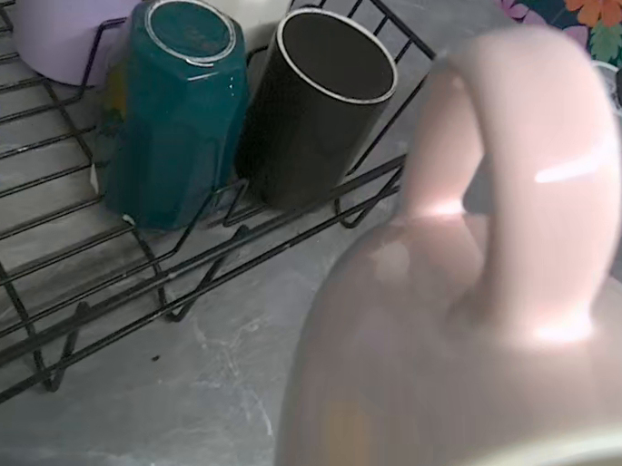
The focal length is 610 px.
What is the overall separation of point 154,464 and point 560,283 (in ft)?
0.968

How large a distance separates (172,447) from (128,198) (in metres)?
0.129

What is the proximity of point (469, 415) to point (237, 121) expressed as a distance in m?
0.274

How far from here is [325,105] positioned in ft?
1.111

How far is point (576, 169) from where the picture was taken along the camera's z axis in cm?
6.6

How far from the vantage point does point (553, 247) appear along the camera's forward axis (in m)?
0.069

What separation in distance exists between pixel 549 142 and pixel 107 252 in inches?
13.54

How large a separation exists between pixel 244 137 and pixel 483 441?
0.343 m

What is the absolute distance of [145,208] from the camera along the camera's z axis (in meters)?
0.349

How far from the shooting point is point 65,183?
1.269 ft

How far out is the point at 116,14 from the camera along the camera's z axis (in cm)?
37.7

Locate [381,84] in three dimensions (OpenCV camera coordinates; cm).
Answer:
(4.2, -8.4, 36.2)

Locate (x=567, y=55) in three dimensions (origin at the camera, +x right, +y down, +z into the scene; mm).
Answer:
(30, -20, 71)

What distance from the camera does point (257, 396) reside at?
1.187 ft

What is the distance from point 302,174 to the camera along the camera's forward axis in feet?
1.271

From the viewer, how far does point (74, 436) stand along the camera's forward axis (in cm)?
31.7

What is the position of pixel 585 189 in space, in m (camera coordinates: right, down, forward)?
(0.030, -0.005, 0.067)
